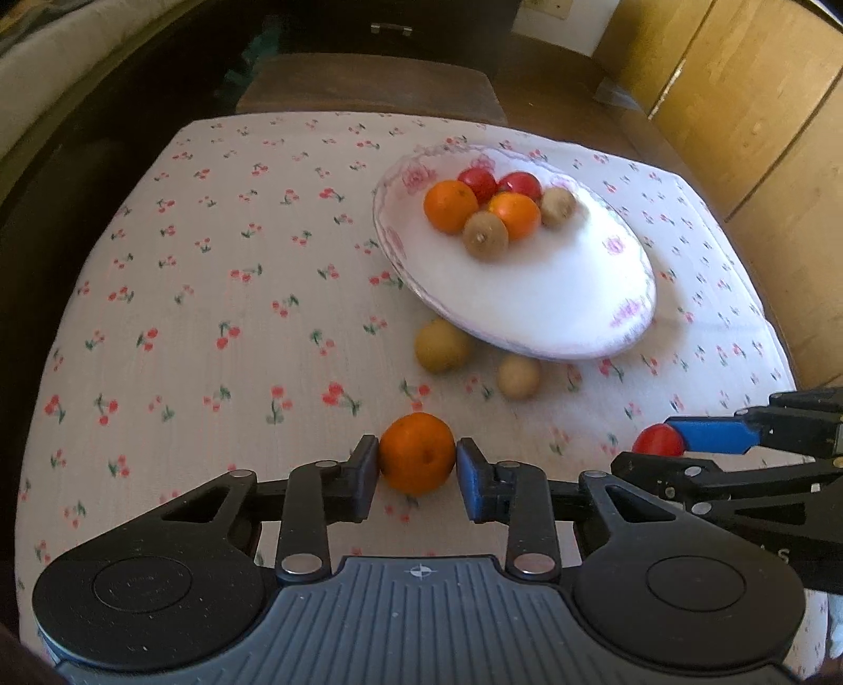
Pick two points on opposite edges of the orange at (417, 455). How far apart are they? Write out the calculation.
Actual size ≈ 3.1 cm
Endpoints: (404, 416), (430, 492)
Apparent size = √((430 - 404)² + (492 - 416)²) = 80 px
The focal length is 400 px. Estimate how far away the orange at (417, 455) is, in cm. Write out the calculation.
Depth = focal length · actual size / apparent size = 400 · 3.1 / 80 = 15.5 cm
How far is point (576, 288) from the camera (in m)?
0.243
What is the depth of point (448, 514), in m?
0.167
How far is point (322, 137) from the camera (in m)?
0.293
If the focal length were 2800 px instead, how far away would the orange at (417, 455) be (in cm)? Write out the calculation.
Depth = focal length · actual size / apparent size = 2800 · 3.1 / 80 = 108.5 cm
